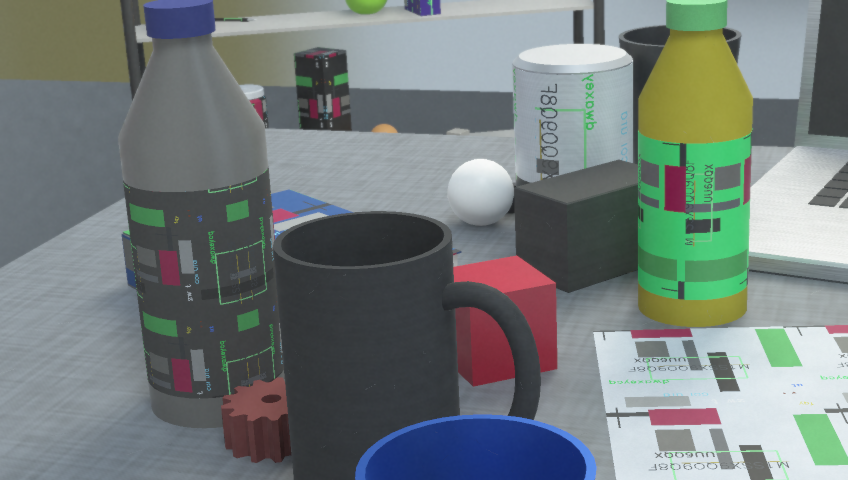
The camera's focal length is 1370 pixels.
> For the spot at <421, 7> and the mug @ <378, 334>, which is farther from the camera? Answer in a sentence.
Given the spot at <421, 7> and the mug @ <378, 334>, the farther one from the lens is the spot at <421, 7>.
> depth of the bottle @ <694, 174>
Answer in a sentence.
The bottle @ <694, 174> sits 68.6 centimeters from the camera.
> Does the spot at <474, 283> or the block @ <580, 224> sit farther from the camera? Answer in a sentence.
In terms of distance to the camera, between the spot at <474, 283> and the block @ <580, 224> the larger belongs to the block @ <580, 224>.
